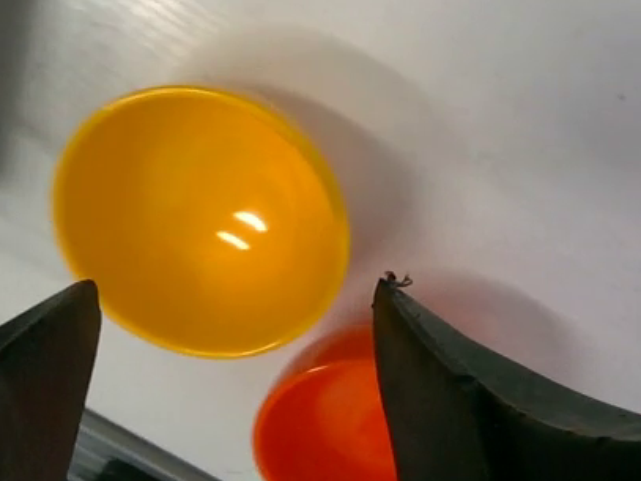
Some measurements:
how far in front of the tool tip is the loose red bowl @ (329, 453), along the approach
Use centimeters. 2.3
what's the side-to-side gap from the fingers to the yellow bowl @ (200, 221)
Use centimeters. left 1.9
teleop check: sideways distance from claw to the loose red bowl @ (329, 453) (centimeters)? right 4.1
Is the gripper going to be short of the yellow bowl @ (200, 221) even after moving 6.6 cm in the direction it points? Yes.
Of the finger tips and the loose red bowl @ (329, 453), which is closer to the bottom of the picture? The loose red bowl @ (329, 453).
